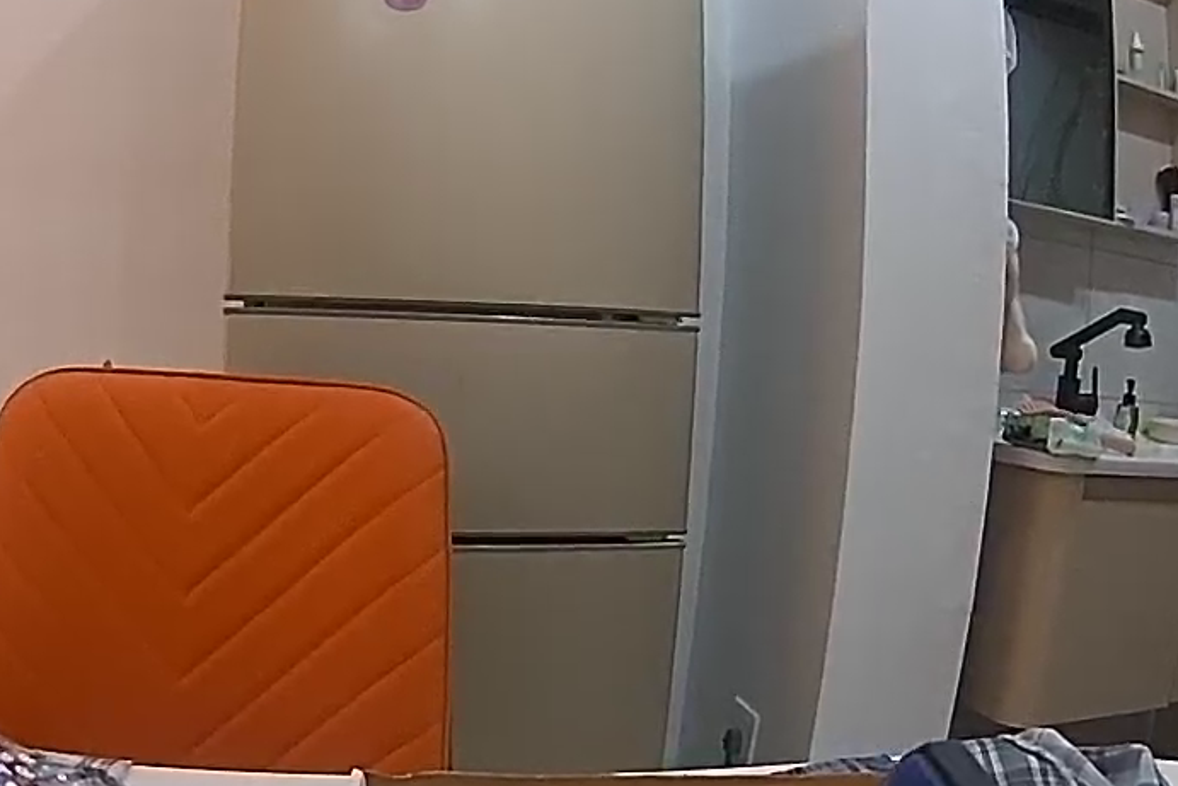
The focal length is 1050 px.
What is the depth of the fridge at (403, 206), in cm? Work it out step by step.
Real size ≈ 50.1 cm
Endpoints: (233, 199), (699, 220)
Apparent size = √((699 - 233)² + (220 - 199)²) = 466 px
Distance = focal length · real size / apparent size = 1050 · 50.1 / 466 = 112.9 cm
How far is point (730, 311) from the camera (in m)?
1.621
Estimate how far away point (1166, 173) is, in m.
1.703
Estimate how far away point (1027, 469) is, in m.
1.313
